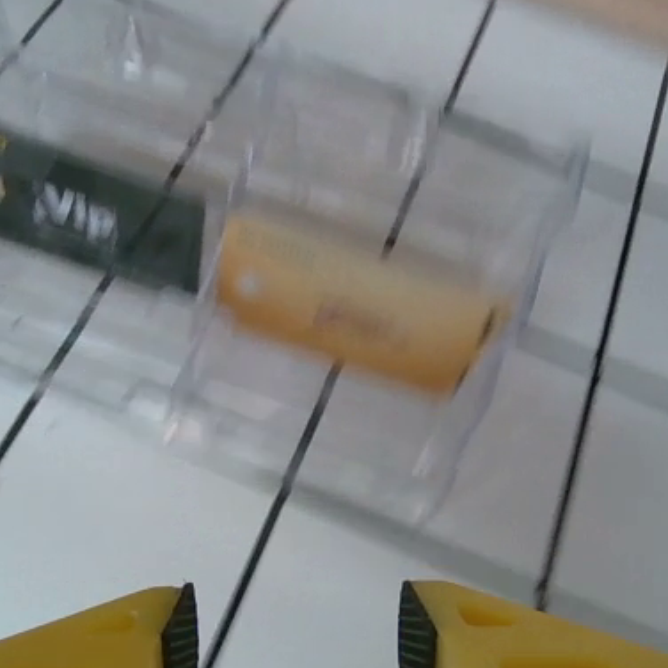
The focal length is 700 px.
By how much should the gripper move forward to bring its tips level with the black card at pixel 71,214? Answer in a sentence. The remaining forward travel before the fingers are even with the black card at pixel 71,214 is 6.5 inches.
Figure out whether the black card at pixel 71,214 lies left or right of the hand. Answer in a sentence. Compared with the jaws, the black card at pixel 71,214 is off to the left.
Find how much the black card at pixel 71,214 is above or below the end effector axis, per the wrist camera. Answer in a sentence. The up/down move of the end effector in its own frame that lines it up with the black card at pixel 71,214 is 0.5 inches up.
